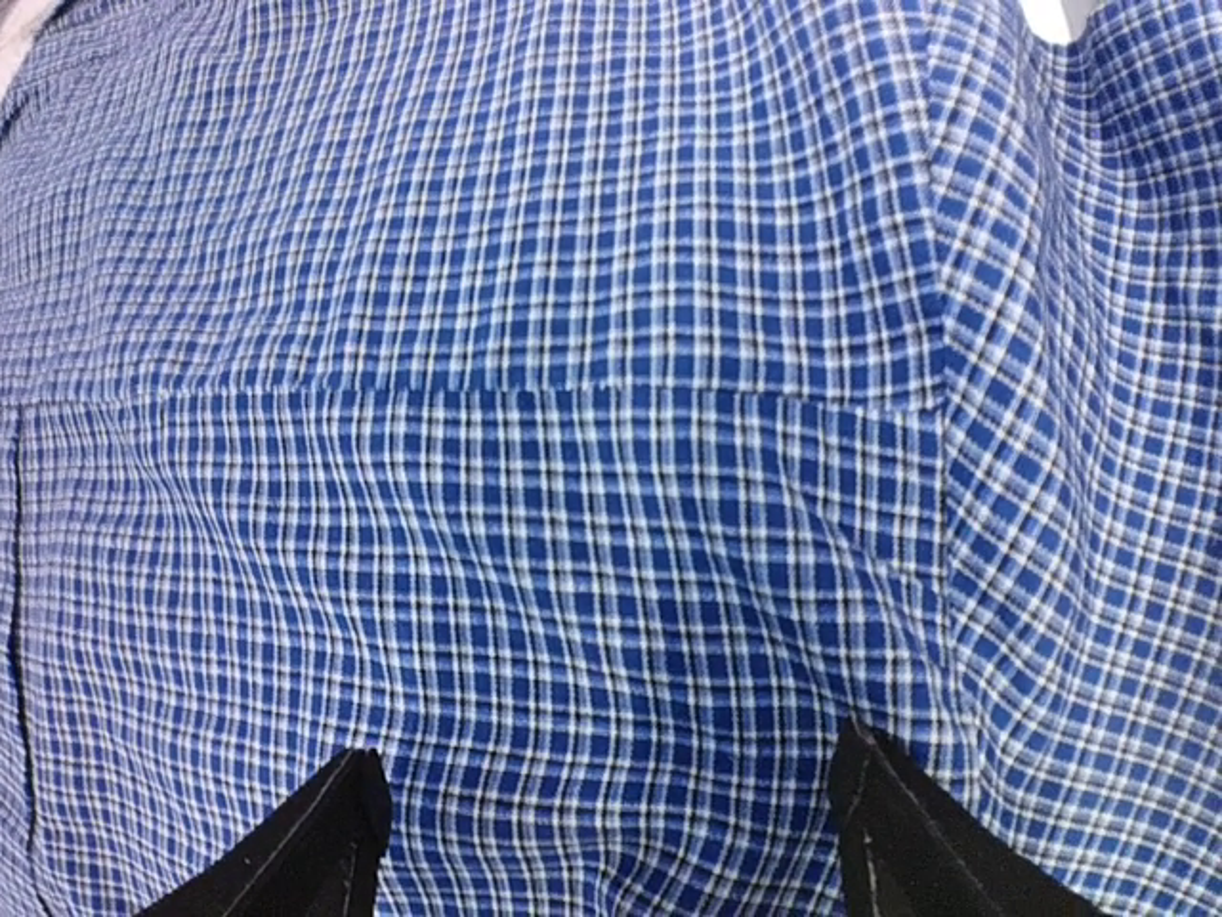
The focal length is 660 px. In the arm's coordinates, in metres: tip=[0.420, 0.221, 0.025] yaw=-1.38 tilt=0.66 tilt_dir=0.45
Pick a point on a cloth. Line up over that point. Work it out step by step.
Cloth: pixel (562, 405)
Spot straight below the gripper: (616, 764)
Gap right in the picture: about -0.008 m
Gap up in the picture: about 0.064 m
Picture right, in the arm's axes = (cos(yaw), sin(yaw)) = (cos(-1.38), sin(-1.38)) = (0.190, -0.982)
Picture up, in the arm's axes = (-sin(yaw), cos(yaw)) = (0.982, 0.190)
Move = gap right * picture right + gap up * picture up = -0.008 * (0.190, -0.982) + 0.064 * (0.982, 0.190) = (0.061, 0.020) m
Goal = tip + move = (0.420, 0.221) + (0.061, 0.020) = (0.481, 0.241) m
Distance to move = sqrt(0.061^2 + 0.020^2) = 0.064 m
Already lined up (within 0.02 m)? 0.064 >= 0.02, so no
